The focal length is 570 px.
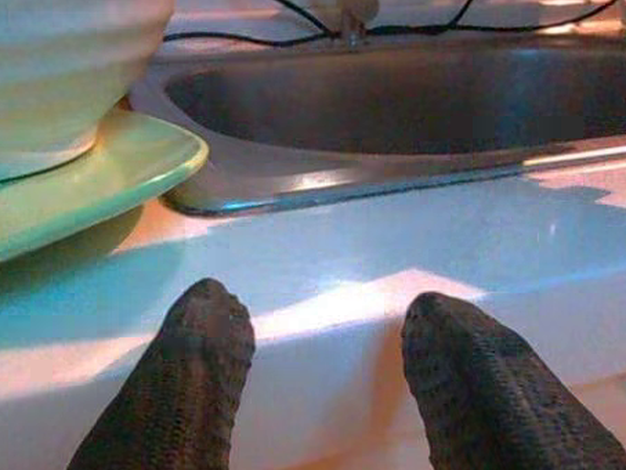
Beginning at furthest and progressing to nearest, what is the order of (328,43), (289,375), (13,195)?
(328,43)
(13,195)
(289,375)

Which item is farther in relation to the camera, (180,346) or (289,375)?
(289,375)

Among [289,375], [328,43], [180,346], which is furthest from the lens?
[328,43]

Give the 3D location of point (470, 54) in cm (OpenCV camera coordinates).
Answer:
(16.5, -18.9, 60.7)

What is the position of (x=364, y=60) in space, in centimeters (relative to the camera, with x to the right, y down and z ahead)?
(5.1, -17.6, 57.7)

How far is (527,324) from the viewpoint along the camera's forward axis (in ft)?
0.484

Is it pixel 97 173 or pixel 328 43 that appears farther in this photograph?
pixel 328 43

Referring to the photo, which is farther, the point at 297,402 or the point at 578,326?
the point at 578,326

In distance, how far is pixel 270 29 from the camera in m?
0.609

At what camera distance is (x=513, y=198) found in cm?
20.0

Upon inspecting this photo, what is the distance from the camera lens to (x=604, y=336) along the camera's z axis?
160 millimetres

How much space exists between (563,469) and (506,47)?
2.063ft

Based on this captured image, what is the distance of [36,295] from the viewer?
5.16 inches

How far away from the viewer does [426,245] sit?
0.165m

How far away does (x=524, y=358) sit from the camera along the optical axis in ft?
0.245

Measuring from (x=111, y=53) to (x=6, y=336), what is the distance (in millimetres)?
98

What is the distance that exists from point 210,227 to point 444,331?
10.1 cm

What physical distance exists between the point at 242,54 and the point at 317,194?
16.27 inches

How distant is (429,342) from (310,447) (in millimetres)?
59

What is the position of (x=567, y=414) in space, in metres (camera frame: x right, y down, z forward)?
(0.030, 0.021, 0.065)

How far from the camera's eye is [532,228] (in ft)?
0.580

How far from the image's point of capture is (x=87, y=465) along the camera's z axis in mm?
60

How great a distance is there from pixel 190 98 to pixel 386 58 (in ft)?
0.706
